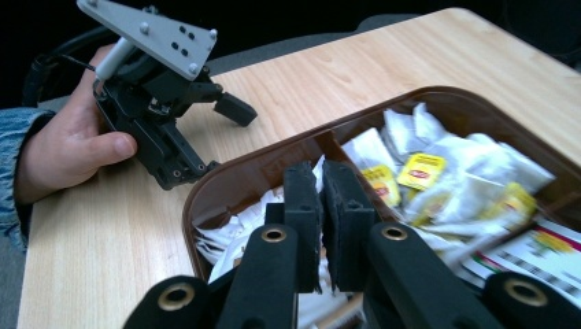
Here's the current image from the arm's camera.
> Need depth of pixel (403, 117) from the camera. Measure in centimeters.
25.6
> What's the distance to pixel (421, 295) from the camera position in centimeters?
5.1
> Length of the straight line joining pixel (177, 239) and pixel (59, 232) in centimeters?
10.8
